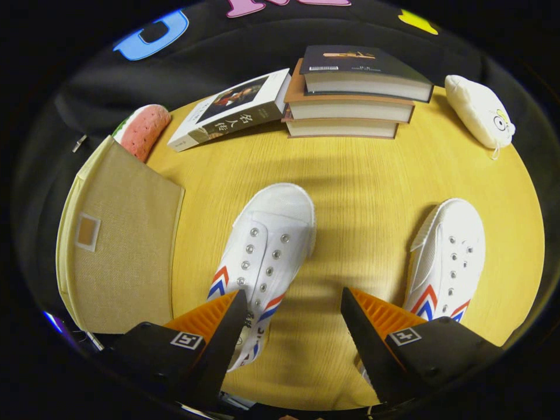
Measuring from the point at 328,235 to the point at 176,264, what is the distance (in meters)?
0.234

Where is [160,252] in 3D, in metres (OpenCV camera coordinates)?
(-0.177, 0.068, 0.235)

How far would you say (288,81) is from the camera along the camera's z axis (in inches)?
10.51

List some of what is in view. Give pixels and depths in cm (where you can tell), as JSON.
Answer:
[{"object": "watermelon-slice plush", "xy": [143, 131]}, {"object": "beige fabric storage box", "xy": [118, 239]}, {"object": "round wooden table", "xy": [360, 175], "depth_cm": 22.7}, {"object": "white plush toy", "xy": [480, 111]}]

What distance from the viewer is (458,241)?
11.5 cm

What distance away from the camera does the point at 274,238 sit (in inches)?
7.18

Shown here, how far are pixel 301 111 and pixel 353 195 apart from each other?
0.485 ft

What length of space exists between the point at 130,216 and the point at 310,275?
0.777 feet

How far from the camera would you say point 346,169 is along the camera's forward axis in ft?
0.778

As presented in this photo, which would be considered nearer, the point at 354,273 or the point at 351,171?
the point at 354,273

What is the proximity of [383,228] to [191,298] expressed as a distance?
0.275 metres

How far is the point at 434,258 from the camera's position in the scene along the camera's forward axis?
11.8 cm

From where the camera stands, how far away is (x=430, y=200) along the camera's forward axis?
18.0 cm

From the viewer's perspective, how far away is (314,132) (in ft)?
0.890

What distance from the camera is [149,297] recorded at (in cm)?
18.9

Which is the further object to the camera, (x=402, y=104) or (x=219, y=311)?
(x=402, y=104)

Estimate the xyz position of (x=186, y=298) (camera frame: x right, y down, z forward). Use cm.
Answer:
(-14.2, 14.7, 22.9)

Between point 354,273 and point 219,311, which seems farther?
point 354,273
